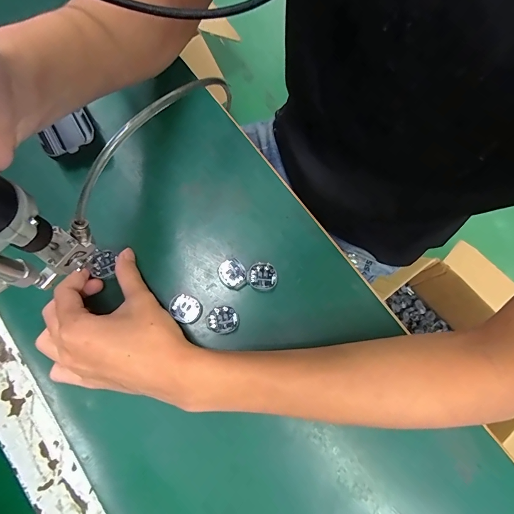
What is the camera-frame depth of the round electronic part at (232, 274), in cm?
31.3
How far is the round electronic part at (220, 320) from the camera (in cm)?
30.1
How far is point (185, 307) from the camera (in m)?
0.301
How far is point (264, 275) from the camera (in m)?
0.310
